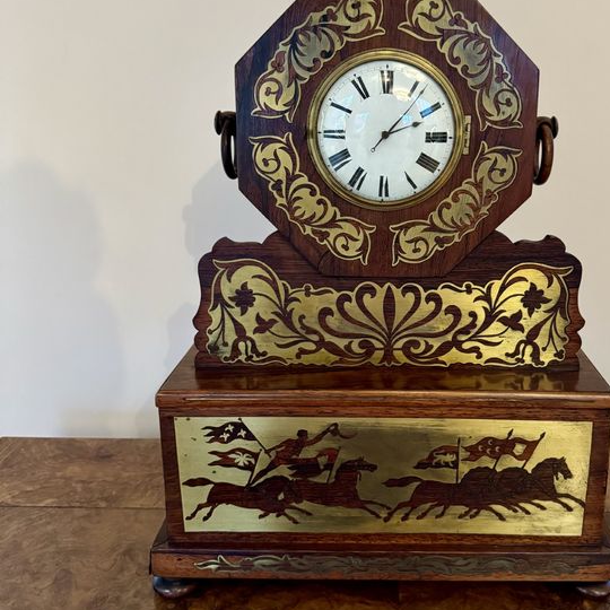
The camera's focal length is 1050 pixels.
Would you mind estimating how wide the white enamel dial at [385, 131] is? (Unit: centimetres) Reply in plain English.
Around 9.3 centimeters across.
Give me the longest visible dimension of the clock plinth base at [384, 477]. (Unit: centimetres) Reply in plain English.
Somewhere around 28.2 centimeters.
